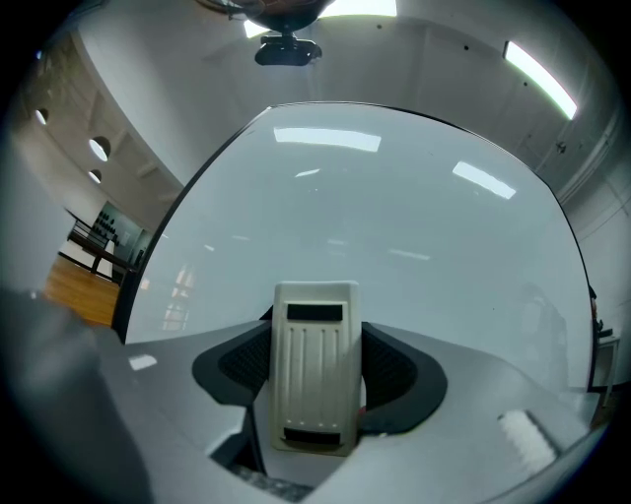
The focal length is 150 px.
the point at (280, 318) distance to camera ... 9.3 cm.
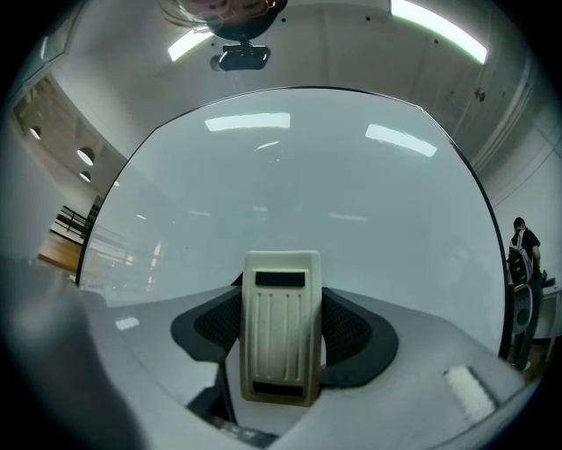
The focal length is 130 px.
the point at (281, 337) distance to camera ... 6.7 cm.
